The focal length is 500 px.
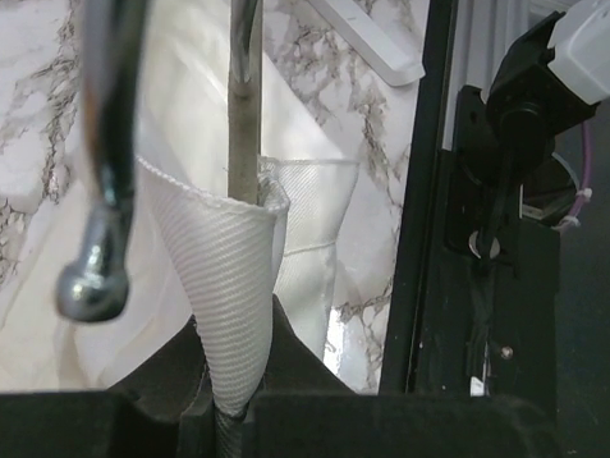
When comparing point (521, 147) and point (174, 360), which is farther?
point (521, 147)

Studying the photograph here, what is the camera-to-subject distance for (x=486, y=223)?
0.474 m

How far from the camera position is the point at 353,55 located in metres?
0.545

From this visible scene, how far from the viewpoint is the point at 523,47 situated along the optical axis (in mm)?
404

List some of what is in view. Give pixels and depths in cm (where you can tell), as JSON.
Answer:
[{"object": "white woven skirt fabric", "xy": [224, 297], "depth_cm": 8.0}, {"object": "chrome metal hanger hook", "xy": [102, 118]}]

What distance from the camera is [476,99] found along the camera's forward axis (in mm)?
551

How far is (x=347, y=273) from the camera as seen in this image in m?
0.433

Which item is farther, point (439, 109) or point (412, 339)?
point (439, 109)

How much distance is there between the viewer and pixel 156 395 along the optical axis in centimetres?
7.2

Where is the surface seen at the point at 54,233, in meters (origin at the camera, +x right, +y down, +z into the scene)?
(-0.198, 0.003, 0.383)

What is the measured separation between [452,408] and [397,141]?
0.492 metres

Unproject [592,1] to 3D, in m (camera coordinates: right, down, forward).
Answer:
(0.194, -0.153, 0.352)

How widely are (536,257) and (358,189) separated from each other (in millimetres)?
179

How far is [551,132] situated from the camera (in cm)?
40.4

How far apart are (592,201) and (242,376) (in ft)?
1.785

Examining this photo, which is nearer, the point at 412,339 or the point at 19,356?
the point at 19,356

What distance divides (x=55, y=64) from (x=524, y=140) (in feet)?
1.374

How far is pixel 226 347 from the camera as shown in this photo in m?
0.082
